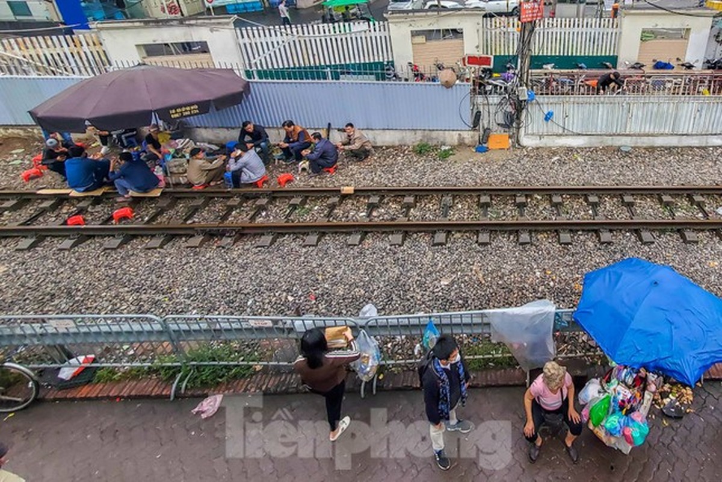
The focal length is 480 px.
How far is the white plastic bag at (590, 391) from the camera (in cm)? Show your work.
Opposite edges: (578, 399), (601, 385)
True span: about 26.1 cm
Apparent span = sqrt((601 - 578)^2 + (399 - 385)^2) = 27 px
Distance = focal length * true span / apparent span = 480 * 26.1 / 27 = 464.0 cm
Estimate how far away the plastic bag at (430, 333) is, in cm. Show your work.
Opposite edges: (430, 319), (427, 350)
True span: about 31.8 cm
Apparent span = sqrt((430 - 427)^2 + (350 - 319)^2) = 31 px
Distance = focal length * true span / apparent span = 480 * 31.8 / 31 = 492.4 cm
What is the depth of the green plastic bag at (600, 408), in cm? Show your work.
Opposite edges: (610, 396), (590, 422)
True span: about 30.5 cm
Apparent span = sqrt((610 - 590)^2 + (422 - 396)^2) = 33 px
Distance = focal length * true span / apparent span = 480 * 30.5 / 33 = 443.6 cm
